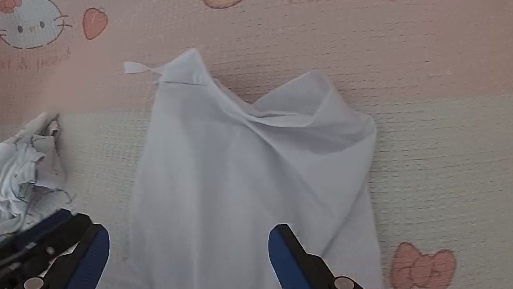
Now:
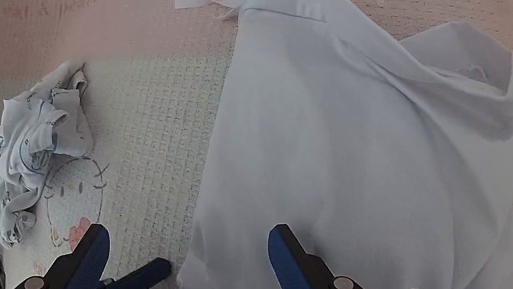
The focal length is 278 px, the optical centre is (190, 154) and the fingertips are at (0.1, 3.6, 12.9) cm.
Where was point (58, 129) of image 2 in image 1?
[38, 166]
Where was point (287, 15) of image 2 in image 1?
[187, 84]
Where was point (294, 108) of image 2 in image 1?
[192, 149]
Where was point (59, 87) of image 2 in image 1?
[38, 134]
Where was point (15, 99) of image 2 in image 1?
[5, 142]
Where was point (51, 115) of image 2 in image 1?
[33, 156]
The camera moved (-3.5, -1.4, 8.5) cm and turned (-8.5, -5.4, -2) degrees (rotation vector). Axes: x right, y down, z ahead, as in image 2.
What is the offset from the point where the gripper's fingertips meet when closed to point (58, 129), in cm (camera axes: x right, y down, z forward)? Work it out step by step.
Same point in image 1: (38, 166)
Lens distortion: too large to triangulate
Estimated depth ≈ 25.4 cm
Right of the camera ≈ -13.2 cm
Down from the camera ≈ -2.5 cm
Offset = (right, down, depth) - fingertips = (-13.2, -2.5, 25.4) - (0.1, 3.6, 12.9) = (-13.3, -6.1, 12.5) cm
Between the fingers? no
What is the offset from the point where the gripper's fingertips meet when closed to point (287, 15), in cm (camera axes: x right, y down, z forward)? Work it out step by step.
Same point in image 1: (187, 84)
Lens distortion: too large to triangulate
Estimated depth ≈ 16.4 cm
Right of the camera ≈ 6.6 cm
Down from the camera ≈ -9.4 cm
Offset = (right, down, depth) - fingertips = (6.6, -9.4, 16.4) - (0.1, 3.6, 12.9) = (6.5, -13.0, 3.5) cm
Between the fingers? no
